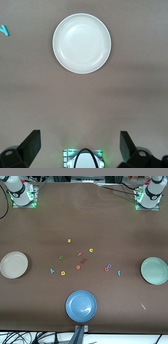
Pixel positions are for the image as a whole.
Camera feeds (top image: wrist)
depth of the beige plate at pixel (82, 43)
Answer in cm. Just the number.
47.6
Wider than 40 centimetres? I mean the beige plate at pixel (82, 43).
no
